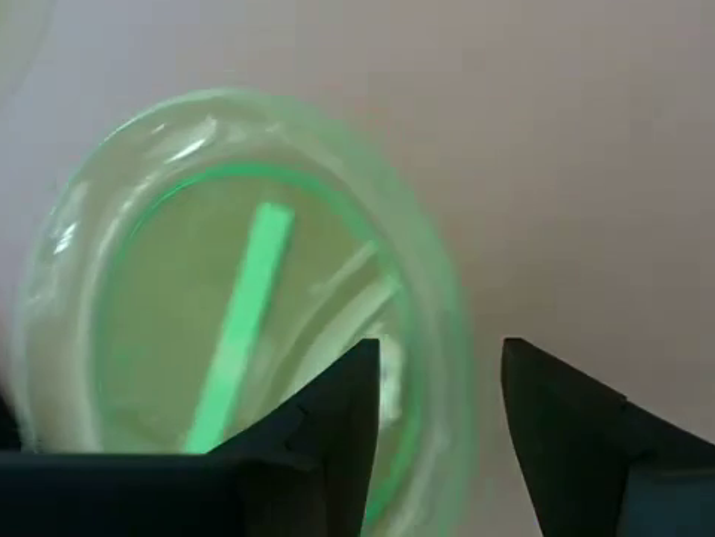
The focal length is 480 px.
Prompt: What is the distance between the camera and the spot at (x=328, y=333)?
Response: ~14.0 cm

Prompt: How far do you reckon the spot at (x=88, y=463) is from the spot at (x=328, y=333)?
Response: ~10.4 cm

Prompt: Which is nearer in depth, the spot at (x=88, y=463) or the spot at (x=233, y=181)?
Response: the spot at (x=88, y=463)

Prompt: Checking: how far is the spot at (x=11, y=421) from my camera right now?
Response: ~20.5 cm

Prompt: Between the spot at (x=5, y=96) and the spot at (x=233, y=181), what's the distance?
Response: ~11.4 cm

